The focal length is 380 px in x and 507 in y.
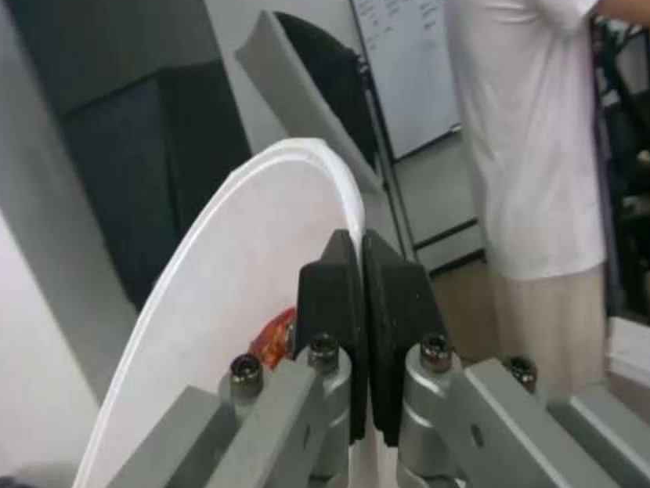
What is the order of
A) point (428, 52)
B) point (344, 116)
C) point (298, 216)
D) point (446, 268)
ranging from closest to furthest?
point (298, 216) < point (344, 116) < point (428, 52) < point (446, 268)

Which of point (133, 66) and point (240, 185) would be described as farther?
point (133, 66)

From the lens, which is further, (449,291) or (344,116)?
(449,291)

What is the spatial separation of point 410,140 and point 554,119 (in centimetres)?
165.8

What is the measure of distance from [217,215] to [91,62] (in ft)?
2.276

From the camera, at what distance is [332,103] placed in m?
1.526

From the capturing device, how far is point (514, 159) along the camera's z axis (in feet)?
2.968

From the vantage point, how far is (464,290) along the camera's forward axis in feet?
8.272

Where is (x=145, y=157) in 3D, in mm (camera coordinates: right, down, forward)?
(-380, -138, 807)

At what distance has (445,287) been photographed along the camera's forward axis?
8.615 ft

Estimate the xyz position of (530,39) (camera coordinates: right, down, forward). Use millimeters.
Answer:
(434, -323, 805)

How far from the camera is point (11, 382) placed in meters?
0.756

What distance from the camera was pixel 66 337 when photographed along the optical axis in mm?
734

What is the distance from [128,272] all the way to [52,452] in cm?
33.9

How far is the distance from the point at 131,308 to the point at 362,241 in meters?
0.905

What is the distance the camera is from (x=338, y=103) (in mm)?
1550

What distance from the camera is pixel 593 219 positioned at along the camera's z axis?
88.8 centimetres

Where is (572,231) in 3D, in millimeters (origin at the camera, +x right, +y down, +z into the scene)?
(583, -22, 889)

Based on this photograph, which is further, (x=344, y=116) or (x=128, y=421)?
(x=344, y=116)

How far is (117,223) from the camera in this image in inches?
30.57

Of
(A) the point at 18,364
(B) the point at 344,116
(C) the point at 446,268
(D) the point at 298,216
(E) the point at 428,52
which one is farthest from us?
(C) the point at 446,268

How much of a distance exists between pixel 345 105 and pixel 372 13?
91.2 centimetres

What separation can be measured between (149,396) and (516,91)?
0.887 metres
